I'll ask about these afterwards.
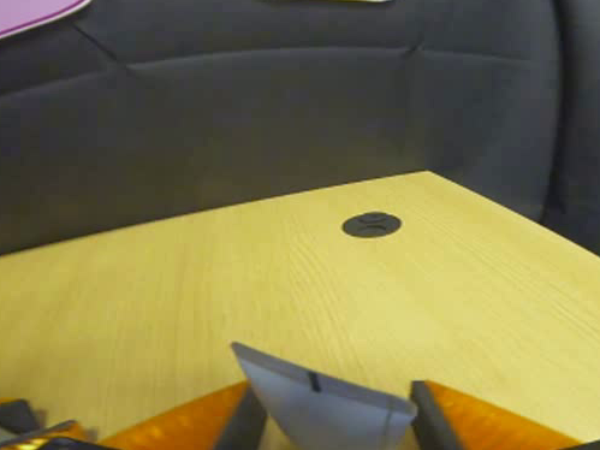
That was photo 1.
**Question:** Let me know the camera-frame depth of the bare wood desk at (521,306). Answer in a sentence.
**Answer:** The bare wood desk at (521,306) lies at roughly 22.7 centimeters from the camera.

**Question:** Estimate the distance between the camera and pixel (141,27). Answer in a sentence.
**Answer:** Pixel (141,27) sits 31.6 centimeters from the camera.

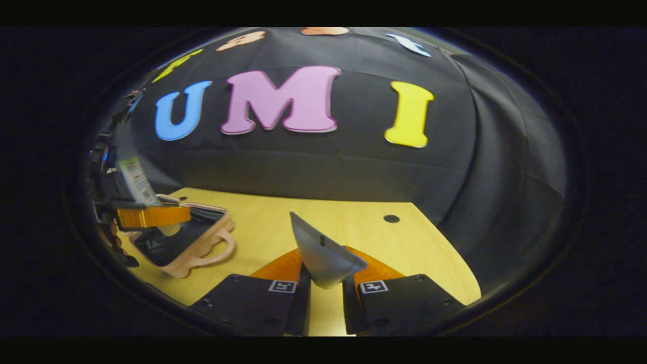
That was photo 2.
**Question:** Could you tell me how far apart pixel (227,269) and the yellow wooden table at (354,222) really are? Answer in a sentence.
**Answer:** distance from pixel (227,269) to the yellow wooden table at (354,222) is roughly 39.4 centimeters

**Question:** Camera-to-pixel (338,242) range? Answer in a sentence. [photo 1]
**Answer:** In camera coordinates, pixel (338,242) has a depth of 34.7 centimeters.

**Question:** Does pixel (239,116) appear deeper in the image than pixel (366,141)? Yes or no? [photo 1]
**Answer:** No.

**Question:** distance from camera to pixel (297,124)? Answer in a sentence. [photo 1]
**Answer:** Pixel (297,124) appears at a camera distance of 43.7 centimeters.

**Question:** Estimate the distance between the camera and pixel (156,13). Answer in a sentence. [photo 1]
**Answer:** Seen from the camera, pixel (156,13) lies at a depth of 31.3 centimeters.

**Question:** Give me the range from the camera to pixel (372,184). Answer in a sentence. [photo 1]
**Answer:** Pixel (372,184) is at a depth of 49.2 centimeters.

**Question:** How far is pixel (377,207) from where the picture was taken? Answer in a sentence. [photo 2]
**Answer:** Pixel (377,207) has a depth from the camera of 59.8 centimeters.

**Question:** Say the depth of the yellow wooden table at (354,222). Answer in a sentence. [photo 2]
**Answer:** The picture puts the yellow wooden table at (354,222) at a depth of 49.7 centimeters.

